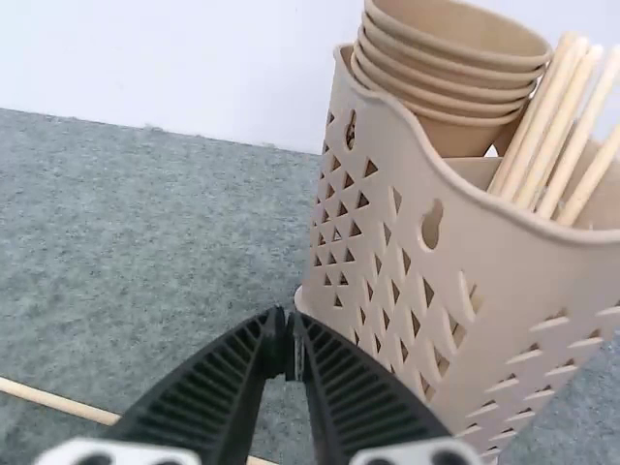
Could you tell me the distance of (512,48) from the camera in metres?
0.18

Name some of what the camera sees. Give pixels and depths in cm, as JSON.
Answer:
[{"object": "crosswise chopstick", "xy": [44, 397], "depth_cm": 21.1}, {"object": "basket wall", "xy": [455, 281], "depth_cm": 14.1}]

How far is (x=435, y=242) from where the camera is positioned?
149mm

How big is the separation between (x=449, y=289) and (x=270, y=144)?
13.89 inches

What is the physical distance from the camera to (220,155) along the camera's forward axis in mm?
427

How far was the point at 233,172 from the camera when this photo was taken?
40.5 cm

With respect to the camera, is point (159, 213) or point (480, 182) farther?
point (159, 213)

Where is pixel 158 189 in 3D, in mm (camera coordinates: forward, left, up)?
(367, 135, 37)

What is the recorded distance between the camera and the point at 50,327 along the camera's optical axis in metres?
0.24

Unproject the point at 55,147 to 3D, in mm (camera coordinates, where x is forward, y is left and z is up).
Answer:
(394, 237, 77)

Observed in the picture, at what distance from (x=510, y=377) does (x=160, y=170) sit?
13.34 inches

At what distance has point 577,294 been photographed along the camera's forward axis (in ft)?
0.37

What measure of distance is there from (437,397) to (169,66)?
0.39 meters

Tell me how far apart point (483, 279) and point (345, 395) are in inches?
2.41

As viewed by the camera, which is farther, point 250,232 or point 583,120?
point 250,232

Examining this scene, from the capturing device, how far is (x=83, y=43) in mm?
407

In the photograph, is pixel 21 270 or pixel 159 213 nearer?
pixel 21 270

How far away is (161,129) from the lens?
1.473 ft
